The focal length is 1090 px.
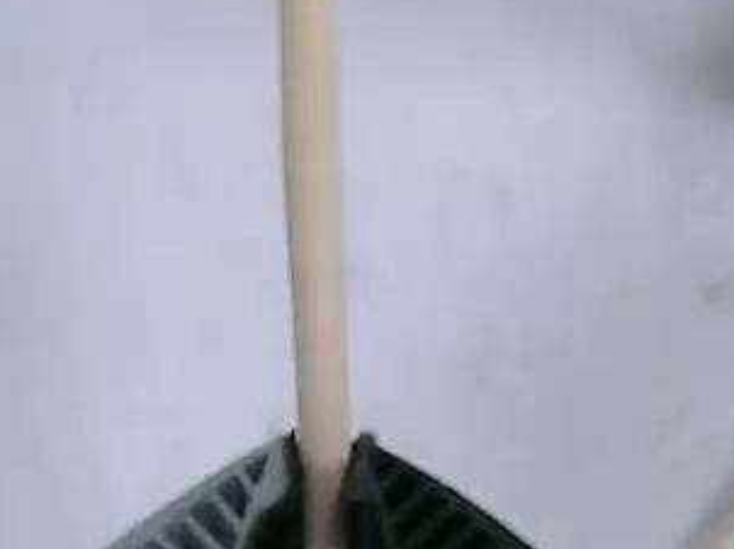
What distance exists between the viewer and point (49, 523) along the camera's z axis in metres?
0.279

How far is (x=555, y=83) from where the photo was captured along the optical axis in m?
0.251

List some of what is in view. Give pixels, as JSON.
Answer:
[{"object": "single chopstick", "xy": [309, 207]}]

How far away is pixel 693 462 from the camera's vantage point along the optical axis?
254 millimetres

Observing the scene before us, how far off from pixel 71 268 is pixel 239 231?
4.4cm

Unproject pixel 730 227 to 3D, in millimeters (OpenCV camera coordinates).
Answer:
(82, -11, 248)

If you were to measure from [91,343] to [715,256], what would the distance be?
0.152m

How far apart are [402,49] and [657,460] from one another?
0.113m

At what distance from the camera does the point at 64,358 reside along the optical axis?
27.5 cm

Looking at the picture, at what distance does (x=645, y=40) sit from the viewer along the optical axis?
0.811 feet

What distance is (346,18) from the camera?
256 millimetres

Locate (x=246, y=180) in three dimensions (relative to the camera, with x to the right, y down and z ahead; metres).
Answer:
(-0.029, -0.023, 0.264)

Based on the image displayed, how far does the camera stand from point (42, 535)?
0.918 ft

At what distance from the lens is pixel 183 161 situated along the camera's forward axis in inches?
10.46

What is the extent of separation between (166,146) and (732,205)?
133 mm
